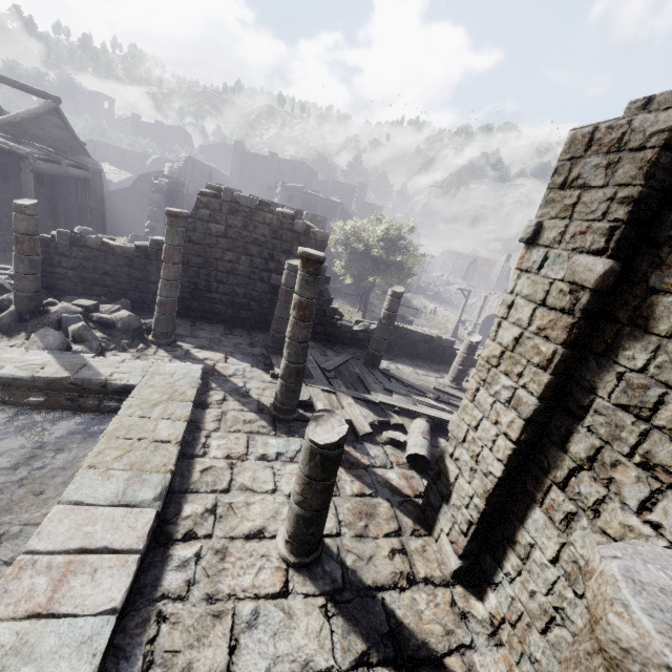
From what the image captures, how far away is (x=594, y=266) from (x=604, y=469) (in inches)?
87.8

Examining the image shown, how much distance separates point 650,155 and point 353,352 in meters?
11.3

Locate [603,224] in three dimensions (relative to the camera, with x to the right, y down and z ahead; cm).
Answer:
(296, -124, 372)

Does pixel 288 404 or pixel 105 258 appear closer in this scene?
pixel 288 404

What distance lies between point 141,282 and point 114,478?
29.2ft

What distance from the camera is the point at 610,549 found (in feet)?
3.17

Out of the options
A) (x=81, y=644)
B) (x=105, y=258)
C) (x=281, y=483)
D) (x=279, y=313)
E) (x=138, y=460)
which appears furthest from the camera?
(x=105, y=258)

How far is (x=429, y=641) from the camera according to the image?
14.3 ft

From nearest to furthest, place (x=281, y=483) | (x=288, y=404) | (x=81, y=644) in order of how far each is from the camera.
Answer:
(x=81, y=644) → (x=281, y=483) → (x=288, y=404)

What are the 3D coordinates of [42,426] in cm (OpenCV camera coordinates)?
(-560, 173, 641)

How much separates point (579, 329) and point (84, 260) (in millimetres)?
13801

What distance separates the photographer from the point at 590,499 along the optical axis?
376 cm

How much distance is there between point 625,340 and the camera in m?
3.67

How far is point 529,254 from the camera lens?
15.3ft

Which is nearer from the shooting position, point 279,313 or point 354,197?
point 279,313

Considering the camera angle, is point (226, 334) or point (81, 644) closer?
point (81, 644)

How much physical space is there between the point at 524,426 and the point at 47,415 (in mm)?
8591

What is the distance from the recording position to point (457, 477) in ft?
18.0

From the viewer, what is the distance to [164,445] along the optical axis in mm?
5773

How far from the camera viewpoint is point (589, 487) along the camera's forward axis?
3.78 metres

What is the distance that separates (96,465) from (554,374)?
6557 mm

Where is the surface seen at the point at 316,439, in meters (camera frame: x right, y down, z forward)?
(-0.25, 1.33, 4.30)

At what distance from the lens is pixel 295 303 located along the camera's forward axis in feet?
23.8
